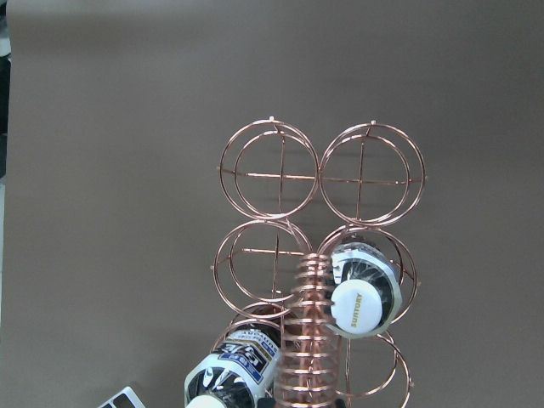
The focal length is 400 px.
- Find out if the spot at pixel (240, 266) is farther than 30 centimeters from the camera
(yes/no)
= yes
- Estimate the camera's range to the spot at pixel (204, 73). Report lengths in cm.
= 51
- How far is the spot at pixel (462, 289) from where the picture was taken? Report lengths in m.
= 0.48
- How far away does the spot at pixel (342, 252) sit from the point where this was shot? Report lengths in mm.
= 343
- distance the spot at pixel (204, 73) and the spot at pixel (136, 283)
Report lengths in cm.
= 29
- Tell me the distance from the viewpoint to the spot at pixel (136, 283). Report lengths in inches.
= 21
